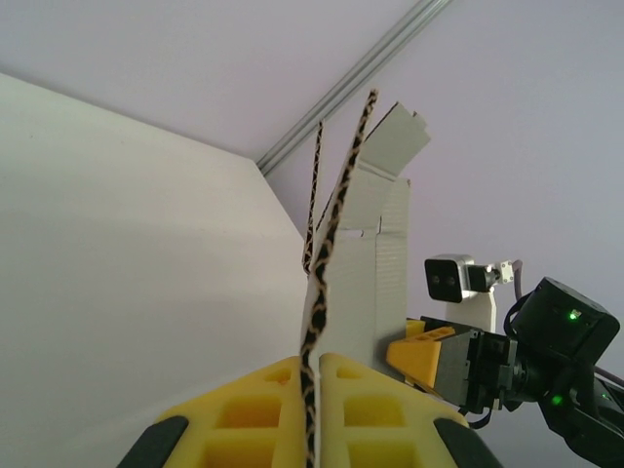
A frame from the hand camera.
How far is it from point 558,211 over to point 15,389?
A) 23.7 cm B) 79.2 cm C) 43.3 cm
B
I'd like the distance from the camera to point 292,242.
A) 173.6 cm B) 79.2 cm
B
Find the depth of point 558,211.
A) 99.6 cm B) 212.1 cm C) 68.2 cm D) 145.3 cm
C
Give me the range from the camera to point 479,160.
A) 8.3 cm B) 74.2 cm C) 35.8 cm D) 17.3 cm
B
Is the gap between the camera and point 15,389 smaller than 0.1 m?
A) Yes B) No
B
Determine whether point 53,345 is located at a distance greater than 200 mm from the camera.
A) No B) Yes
B
